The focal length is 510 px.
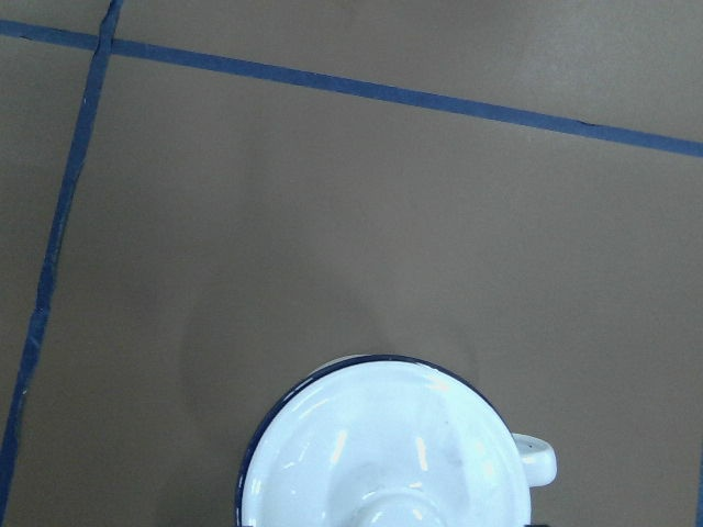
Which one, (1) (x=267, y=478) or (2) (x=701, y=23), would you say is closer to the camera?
(1) (x=267, y=478)

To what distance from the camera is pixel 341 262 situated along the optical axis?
11.83 inches

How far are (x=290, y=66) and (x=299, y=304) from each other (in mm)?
145

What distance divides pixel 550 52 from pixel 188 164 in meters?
0.236

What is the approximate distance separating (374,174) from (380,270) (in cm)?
5.9

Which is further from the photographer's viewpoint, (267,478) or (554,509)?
(554,509)

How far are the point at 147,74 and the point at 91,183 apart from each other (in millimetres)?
74

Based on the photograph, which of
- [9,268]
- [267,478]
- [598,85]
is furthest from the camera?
[598,85]

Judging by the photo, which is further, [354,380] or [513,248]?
[513,248]

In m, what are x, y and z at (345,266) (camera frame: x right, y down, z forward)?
(-0.004, 0.000, 0.300)

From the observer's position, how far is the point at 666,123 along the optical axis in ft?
1.059

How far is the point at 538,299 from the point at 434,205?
0.275 feet

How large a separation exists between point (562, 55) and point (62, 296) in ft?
1.101

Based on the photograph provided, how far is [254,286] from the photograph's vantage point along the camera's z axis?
0.296 metres

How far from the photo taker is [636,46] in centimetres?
32.8

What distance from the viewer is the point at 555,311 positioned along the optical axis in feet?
1.003

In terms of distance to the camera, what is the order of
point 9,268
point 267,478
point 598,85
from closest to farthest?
point 267,478 < point 9,268 < point 598,85

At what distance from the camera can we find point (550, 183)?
314mm

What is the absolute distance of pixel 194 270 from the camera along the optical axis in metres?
0.295

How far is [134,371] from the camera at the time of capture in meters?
0.287

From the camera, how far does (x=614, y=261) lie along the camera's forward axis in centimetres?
31.1

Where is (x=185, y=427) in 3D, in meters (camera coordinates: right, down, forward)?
(-0.093, 0.090, 0.285)

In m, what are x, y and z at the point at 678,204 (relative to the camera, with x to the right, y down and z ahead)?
(0.204, -0.039, 0.318)
